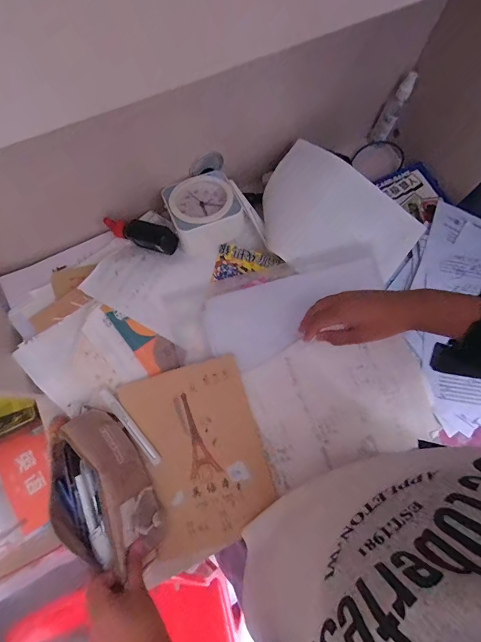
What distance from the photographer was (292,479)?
49.7 centimetres

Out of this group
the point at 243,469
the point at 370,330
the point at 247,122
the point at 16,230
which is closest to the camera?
the point at 370,330

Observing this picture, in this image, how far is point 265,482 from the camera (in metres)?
0.498

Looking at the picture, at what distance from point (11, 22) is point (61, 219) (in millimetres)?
277

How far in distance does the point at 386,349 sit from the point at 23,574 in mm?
778

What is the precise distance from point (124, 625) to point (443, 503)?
345 millimetres

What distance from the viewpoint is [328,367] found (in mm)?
496

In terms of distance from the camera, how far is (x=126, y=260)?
546 mm

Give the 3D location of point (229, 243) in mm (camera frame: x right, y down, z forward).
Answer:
(-19, -131, 591)

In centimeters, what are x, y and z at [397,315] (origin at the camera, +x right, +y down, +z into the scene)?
(17.4, -0.6, 38.3)

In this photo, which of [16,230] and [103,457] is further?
[16,230]

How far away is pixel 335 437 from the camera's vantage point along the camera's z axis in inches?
19.32

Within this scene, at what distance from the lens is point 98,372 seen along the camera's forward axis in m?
0.519

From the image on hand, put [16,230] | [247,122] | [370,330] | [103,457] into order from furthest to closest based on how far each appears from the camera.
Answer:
[247,122] > [16,230] > [103,457] > [370,330]

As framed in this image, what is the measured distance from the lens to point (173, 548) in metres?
0.495

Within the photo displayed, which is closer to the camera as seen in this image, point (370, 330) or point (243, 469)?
point (370, 330)

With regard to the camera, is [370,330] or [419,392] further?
[419,392]

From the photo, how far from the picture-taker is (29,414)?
0.594 meters

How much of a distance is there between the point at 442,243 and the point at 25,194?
0.676 metres

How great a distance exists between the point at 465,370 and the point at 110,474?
44.2 cm

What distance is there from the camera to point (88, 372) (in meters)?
0.518

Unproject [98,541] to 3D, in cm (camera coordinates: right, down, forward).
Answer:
(-18.0, 27.9, 44.0)

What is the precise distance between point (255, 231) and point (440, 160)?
37.3 cm
